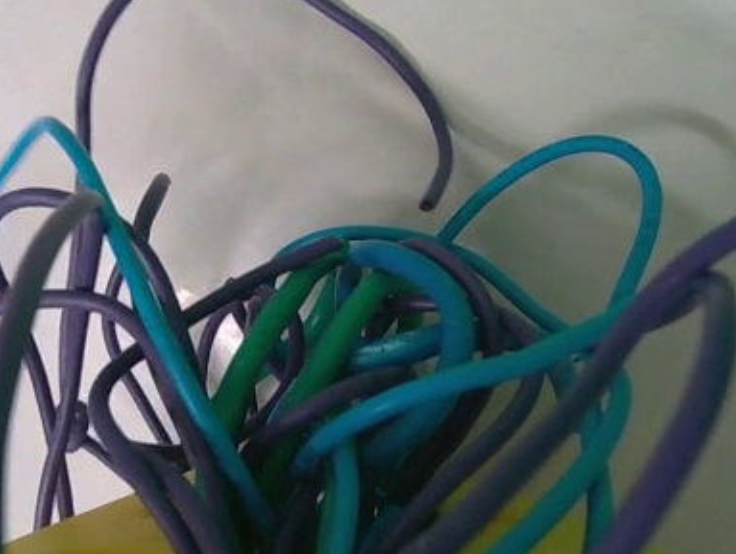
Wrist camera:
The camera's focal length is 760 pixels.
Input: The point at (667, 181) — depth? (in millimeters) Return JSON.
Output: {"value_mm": 91}
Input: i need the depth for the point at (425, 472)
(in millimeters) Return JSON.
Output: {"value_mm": 81}
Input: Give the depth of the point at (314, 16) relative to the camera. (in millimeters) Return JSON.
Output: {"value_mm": 104}
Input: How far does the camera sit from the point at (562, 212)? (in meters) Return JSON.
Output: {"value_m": 0.096}
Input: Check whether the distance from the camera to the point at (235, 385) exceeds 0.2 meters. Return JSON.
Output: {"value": false}
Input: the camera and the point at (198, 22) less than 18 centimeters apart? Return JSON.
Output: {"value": true}
